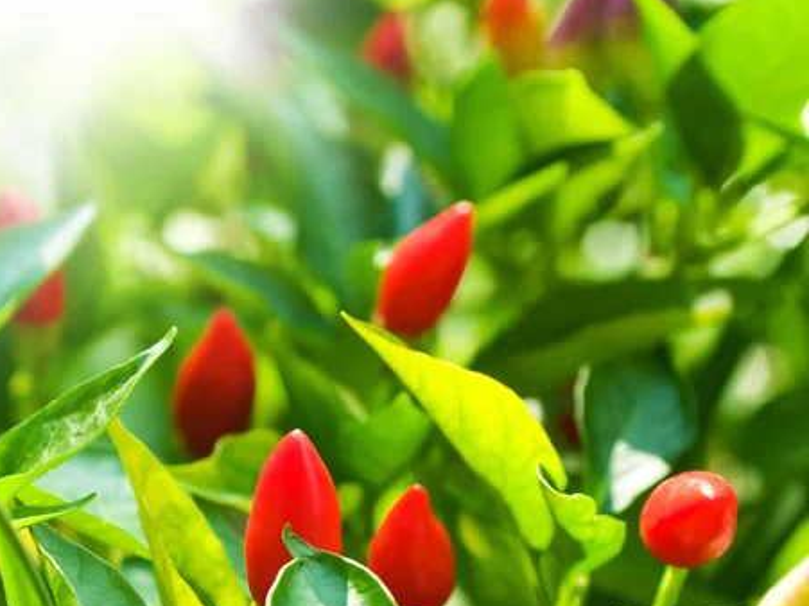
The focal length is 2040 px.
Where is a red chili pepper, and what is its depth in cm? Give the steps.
Position in the image: (293, 508)
Edge pixels: (259, 605), (311, 441)
Span in the image = √((311 - 259)² + (605 - 441)²) = 172 px
Physical span ≈ 2.4 cm
Distance = focal length · physical span / span in the image = 2040 · 2.4 / 172 = 28.5 cm
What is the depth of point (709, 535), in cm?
30.5
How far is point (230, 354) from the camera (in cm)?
37.3
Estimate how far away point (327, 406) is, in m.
0.357
